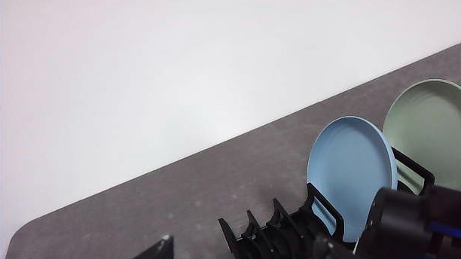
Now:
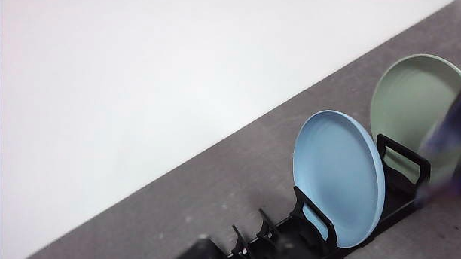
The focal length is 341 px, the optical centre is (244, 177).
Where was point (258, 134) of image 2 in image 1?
[271, 136]
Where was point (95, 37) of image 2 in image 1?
[138, 20]
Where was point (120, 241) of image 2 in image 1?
[128, 216]
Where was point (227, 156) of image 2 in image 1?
[240, 151]
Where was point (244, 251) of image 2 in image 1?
[253, 237]
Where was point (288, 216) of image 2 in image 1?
[297, 211]
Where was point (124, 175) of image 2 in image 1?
[139, 155]
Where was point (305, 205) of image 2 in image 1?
[315, 202]
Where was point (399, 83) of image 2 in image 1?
[414, 103]
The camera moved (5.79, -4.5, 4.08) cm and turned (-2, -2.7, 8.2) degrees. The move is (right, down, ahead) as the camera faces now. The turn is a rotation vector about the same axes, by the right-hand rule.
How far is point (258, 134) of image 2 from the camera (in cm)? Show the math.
In image 1: (271, 136)
Lens distortion: small
Without the rotation = (271, 136) rotated by (2, 2.7, -8.2) degrees = (280, 119)
Parallax in x = 280 - 258 = 22 px
Pixels from centre = 280 - 244 = 36 px
Depth = (focal length * move right - pixels from centre * move ahead) / parallax = (341 * 5.79 - 36 * 4.08) / 22 = (1974.39 - 146.88) / 22 = 1827.51 / 22 = 83.1 cm
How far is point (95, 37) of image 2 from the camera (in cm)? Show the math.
In image 1: (138, 20)
Lens distortion: small
Without the rotation = (138, 20) rotated by (2, 2.7, -8.2) degrees = (132, 24)
Parallax in x = 132 - 95 = 37 px
Pixels from centre = 132 - 244 = -112 px
Depth = (focal length * move right - pixels from centre * move ahead) / parallax = (341 * 5.79 - (-112) * 4.08) / 37 = (1974.39 - (-456.96)) / 37 = 2431.35 / 37 = 65.7 cm
